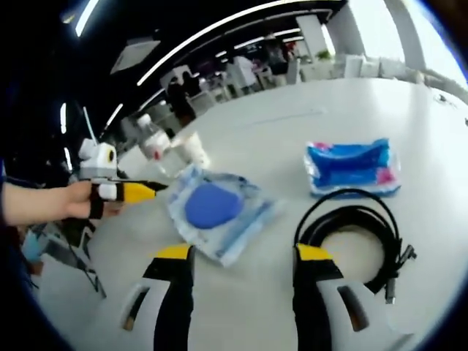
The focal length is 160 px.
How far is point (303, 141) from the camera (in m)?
0.283
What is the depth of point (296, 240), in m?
0.138
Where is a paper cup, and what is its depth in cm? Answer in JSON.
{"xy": [189, 148], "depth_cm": 30.5}
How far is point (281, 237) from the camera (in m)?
0.157
